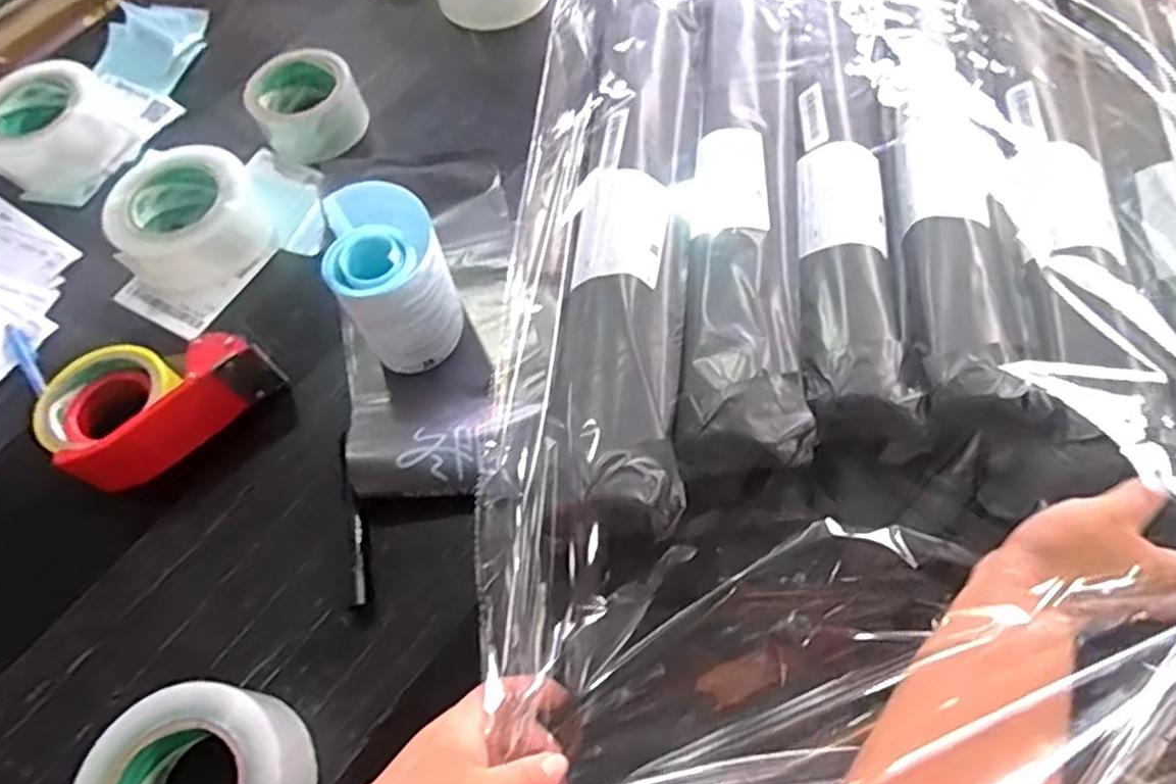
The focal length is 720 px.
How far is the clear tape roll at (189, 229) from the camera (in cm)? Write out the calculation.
Edges: (113, 250), (253, 187)
Actual size ≈ 13.9 cm
Size in the image = sqrt((253 - 113)^2 + (250 - 187)^2) = 154 px
Distance = focal length * actual size / size in the image = 720 * 13.9 / 154 = 65.0 cm
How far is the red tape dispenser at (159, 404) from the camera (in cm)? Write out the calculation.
Edges: (53, 466), (233, 334)
Actual size ≈ 17.4 cm
Size in the image = sqrt((233 - 53)^2 + (466 - 334)^2) = 223 px
Distance = focal length * actual size / size in the image = 720 * 17.4 / 223 = 56.2 cm
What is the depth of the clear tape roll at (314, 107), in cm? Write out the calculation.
Edges: (276, 56), (341, 155)
Actual size ≈ 11.7 cm
Size in the image = sqrt((341 - 276)^2 + (155 - 56)^2) = 118 px
Distance = focal length * actual size / size in the image = 720 * 11.7 / 118 = 71.4 cm
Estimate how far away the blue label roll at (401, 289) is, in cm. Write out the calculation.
Edges: (353, 184), (420, 373)
Actual size ≈ 15.8 cm
Size in the image = sqrt((420 - 353)^2 + (373 - 184)^2) = 201 px
Distance = focal length * actual size / size in the image = 720 * 15.8 / 201 = 56.6 cm
